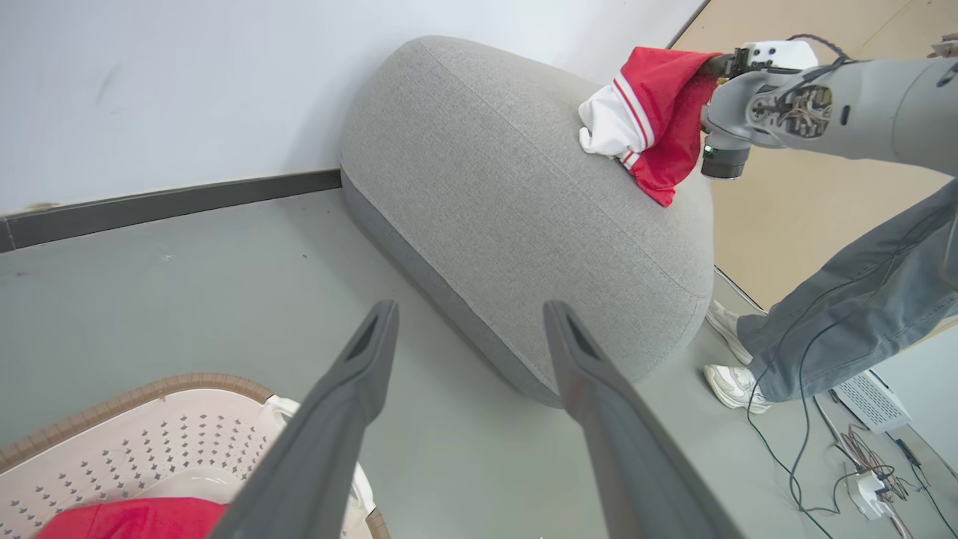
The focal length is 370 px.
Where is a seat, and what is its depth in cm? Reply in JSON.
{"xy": [509, 188], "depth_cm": 43.1}
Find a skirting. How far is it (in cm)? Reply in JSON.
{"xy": [173, 202], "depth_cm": 46.5}
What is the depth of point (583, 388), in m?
0.076
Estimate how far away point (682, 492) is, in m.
0.054
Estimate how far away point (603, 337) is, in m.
0.425
